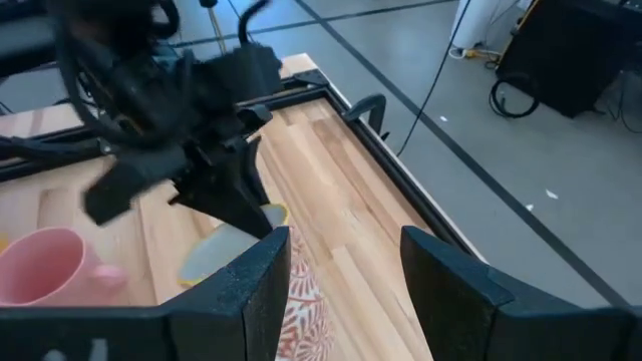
How far left or right of the fingertips is the pink mug? Round it. Answer: Left by 32 centimetres.
How far is the pink mug beyond where the jaws currently end, along the gripper axis? Round it. Answer: Around 22 centimetres.
Robot, how far up or down in your own frame do you need to shift to line up with the pink mug? Round it. Answer: Down by 17 centimetres.
